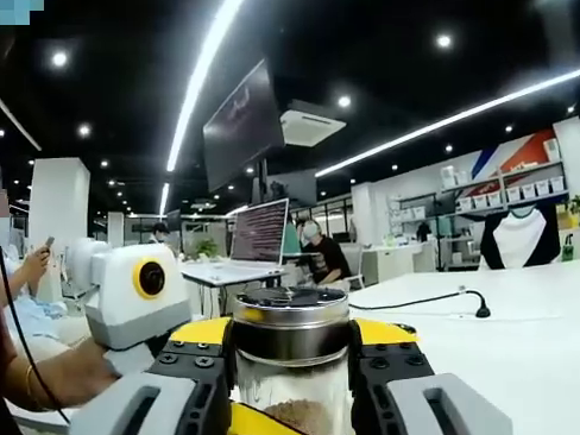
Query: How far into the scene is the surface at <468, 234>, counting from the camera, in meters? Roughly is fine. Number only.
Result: 4.11
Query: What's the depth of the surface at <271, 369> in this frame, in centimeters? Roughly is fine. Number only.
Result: 9
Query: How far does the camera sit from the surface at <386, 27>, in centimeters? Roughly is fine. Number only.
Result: 185
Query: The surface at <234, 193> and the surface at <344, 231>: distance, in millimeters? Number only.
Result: 2632
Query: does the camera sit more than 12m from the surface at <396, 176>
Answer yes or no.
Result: no
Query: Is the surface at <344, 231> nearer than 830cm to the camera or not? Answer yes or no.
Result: yes
